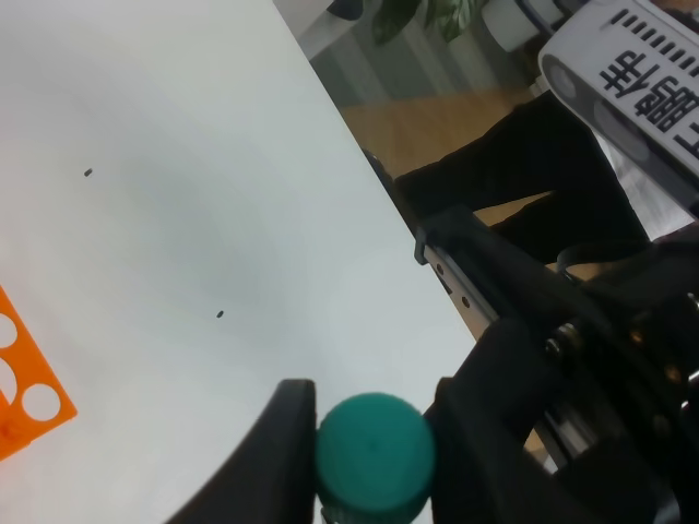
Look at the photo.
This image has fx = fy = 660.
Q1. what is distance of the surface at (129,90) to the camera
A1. 22.6 inches

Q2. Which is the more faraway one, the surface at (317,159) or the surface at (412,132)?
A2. the surface at (412,132)

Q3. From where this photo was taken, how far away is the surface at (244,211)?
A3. 24.2 inches

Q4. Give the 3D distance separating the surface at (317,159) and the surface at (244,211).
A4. 5.8 inches

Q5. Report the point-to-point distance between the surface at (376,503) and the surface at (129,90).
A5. 21.5 inches

